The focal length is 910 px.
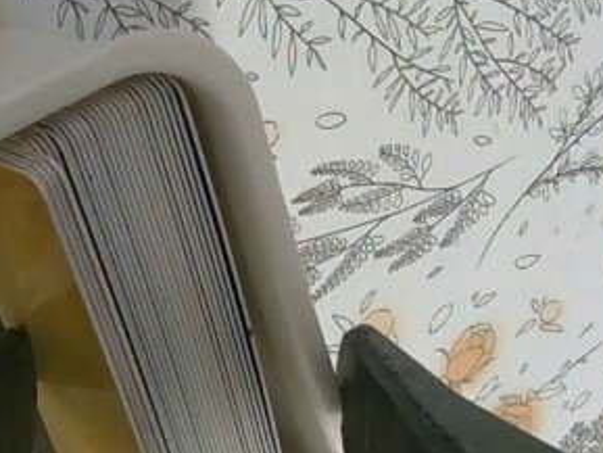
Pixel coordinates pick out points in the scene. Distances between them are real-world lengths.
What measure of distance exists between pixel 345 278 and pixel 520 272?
2.39 inches

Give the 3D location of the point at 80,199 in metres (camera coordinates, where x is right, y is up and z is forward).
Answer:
(-0.029, 0.004, 0.114)

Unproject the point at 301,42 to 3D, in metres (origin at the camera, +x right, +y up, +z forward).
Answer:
(-0.001, 0.039, 0.194)

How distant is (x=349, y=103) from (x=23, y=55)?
0.091 metres

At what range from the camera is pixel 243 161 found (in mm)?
125

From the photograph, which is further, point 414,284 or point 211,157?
point 414,284

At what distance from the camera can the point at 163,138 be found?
0.120 metres

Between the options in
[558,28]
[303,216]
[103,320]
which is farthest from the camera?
[558,28]

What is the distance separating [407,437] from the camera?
10.2cm

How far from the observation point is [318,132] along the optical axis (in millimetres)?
205

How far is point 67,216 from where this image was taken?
0.373 ft

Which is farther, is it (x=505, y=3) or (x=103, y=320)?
(x=505, y=3)

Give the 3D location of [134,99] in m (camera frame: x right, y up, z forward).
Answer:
(-0.022, 0.017, 0.117)

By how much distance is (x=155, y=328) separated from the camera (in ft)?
0.414

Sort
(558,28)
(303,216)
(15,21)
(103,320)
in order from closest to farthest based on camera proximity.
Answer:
(103,320), (15,21), (303,216), (558,28)

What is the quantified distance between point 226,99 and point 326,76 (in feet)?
0.269

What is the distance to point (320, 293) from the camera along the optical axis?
22.5 centimetres

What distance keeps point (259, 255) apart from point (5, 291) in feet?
0.131

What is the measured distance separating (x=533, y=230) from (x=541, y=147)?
25mm

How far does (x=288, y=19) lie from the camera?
7.48 inches

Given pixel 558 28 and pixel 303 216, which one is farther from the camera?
pixel 558 28

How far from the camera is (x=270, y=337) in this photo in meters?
0.137

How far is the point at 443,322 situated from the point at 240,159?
0.463 feet
